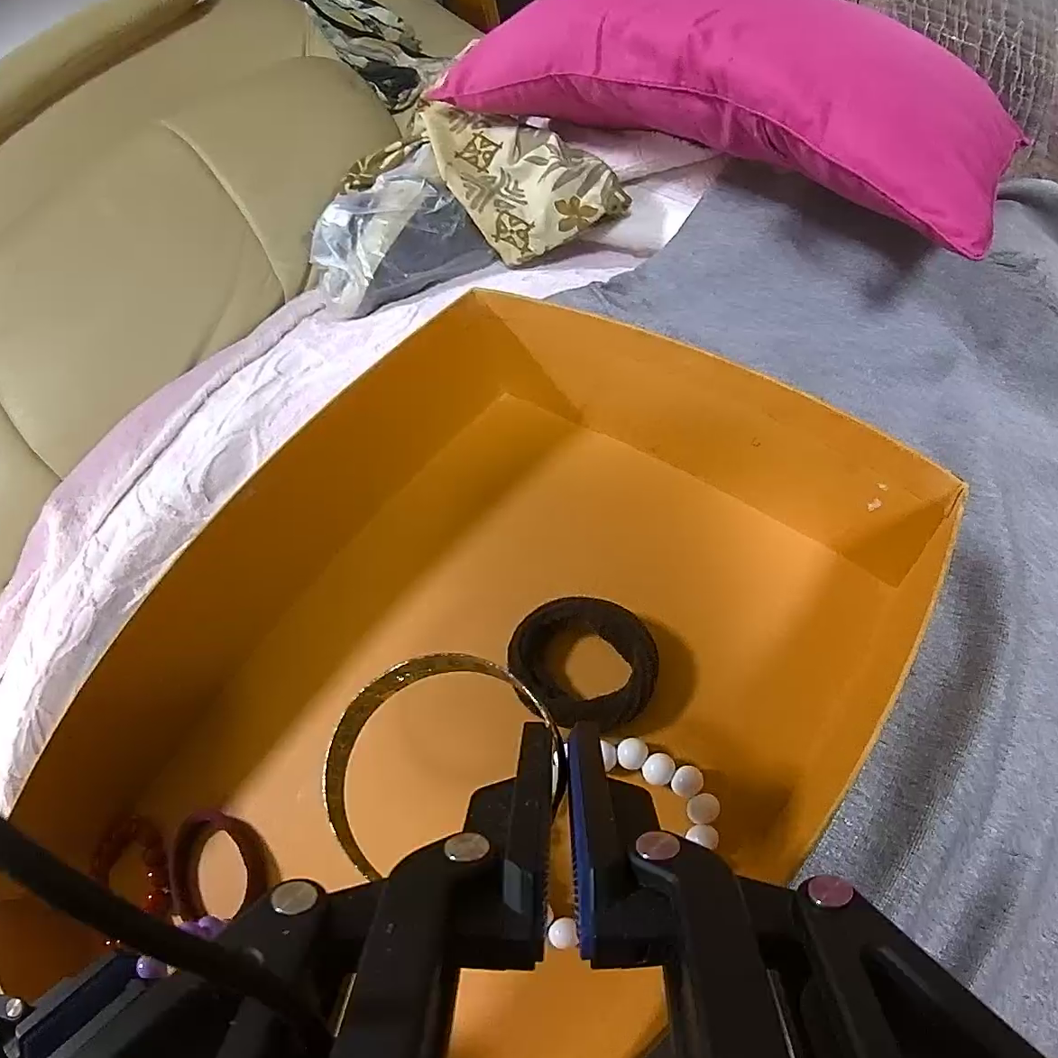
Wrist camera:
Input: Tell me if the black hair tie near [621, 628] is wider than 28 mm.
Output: Yes.
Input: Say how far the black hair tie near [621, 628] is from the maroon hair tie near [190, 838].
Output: My estimate is 183 mm.
